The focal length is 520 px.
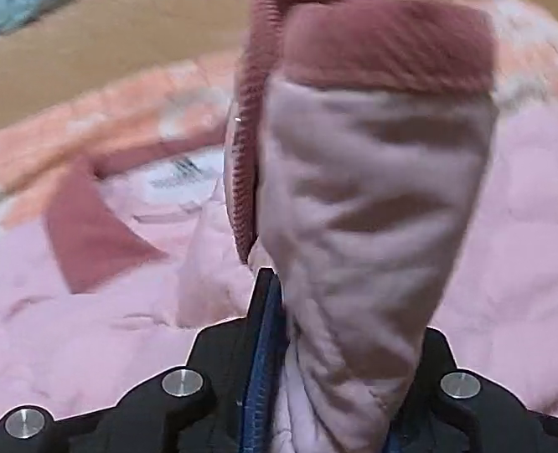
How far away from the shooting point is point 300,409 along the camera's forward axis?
0.077m

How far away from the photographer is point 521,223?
281mm

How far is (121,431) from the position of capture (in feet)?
0.217

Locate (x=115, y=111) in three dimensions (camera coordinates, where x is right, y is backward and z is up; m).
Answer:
(-0.176, -0.522, 0.118)

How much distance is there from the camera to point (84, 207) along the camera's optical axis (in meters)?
0.372

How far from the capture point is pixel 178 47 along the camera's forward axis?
631mm

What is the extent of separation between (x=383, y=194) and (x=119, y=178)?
0.383 metres

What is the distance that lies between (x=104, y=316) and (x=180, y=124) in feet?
0.936

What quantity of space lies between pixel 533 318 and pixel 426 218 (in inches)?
8.67

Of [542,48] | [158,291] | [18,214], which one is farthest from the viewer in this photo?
[542,48]

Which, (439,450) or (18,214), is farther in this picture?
(18,214)

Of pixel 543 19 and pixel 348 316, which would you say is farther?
pixel 543 19

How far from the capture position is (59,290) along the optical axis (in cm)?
33.3

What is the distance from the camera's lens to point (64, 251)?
351mm

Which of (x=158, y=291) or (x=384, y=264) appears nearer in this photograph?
(x=384, y=264)

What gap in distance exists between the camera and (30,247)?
367 millimetres

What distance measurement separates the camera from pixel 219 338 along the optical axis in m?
0.091

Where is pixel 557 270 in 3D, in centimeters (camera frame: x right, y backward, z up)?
(15.3, -25.6, -2.8)

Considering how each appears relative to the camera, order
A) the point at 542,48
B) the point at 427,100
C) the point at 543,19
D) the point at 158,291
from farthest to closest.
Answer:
the point at 543,19, the point at 542,48, the point at 158,291, the point at 427,100

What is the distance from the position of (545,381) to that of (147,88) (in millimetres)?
472

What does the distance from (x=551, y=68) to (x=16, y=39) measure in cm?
83.0

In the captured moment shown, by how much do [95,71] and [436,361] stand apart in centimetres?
64.0

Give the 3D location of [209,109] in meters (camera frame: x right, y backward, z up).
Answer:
(-0.070, -0.501, 0.115)
